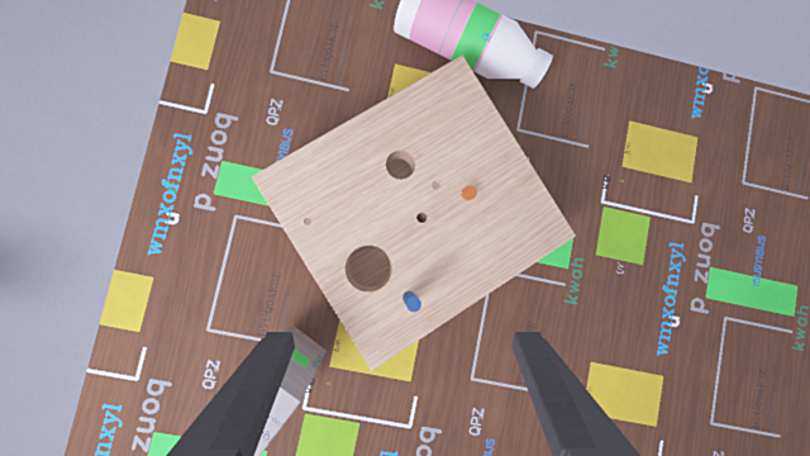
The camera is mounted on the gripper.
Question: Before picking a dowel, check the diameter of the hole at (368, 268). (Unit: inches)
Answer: 1.4

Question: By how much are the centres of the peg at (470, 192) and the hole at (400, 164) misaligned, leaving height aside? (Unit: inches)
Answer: 2.2

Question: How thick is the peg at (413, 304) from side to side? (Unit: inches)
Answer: 0.4

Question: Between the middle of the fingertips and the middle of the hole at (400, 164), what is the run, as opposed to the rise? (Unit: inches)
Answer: 3.7

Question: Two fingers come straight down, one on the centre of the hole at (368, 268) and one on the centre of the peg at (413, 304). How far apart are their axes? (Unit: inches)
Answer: 1.5

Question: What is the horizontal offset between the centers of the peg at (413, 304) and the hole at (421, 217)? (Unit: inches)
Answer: 2.4

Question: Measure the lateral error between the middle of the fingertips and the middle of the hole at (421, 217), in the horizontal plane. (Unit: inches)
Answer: 2.3

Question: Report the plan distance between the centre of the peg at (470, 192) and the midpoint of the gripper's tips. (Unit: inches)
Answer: 3.7

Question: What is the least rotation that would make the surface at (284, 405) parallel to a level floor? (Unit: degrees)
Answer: 0

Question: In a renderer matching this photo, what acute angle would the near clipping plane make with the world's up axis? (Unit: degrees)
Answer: 84

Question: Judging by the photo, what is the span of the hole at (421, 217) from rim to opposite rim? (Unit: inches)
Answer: 0.3

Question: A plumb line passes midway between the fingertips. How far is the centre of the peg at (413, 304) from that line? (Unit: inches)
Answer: 0.7

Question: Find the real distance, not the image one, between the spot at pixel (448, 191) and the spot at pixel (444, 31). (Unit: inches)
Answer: 5.5

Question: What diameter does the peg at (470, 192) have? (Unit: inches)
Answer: 0.4

